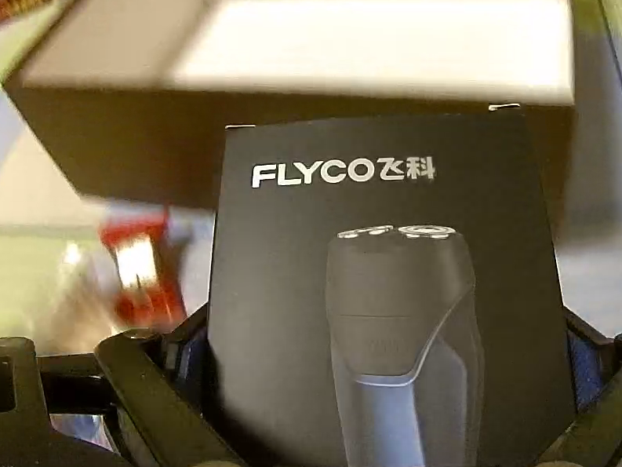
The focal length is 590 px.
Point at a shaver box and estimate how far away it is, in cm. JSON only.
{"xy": [386, 301], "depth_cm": 9.8}
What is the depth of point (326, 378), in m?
0.097
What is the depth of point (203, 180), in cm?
34.6
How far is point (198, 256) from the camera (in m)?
0.364
